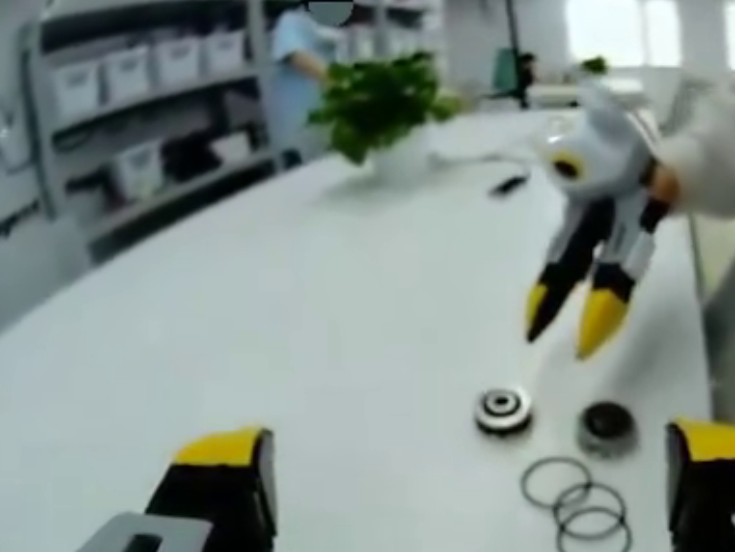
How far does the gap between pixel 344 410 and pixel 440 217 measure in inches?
17.13

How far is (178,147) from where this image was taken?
234.5 cm

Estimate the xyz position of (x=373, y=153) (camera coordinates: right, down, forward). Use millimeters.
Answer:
(8, -283, 927)

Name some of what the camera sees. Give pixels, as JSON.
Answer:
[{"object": "rings", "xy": [579, 510]}]

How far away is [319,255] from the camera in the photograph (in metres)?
0.645

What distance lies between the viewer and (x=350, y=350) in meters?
0.408

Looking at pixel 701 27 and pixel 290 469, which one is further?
pixel 701 27

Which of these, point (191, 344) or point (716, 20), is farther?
point (716, 20)

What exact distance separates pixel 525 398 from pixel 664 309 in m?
0.193

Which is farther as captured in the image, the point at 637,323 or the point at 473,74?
the point at 473,74

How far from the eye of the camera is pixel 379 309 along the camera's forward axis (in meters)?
0.465

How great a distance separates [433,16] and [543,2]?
1452mm

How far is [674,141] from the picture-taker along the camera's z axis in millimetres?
260

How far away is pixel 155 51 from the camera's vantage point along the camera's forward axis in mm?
1750

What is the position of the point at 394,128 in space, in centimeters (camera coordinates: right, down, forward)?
(5.0, -31.5, 84.0)

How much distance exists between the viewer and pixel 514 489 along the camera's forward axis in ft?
0.743

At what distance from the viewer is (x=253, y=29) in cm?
216.3

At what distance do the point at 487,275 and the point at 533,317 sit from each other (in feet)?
0.589
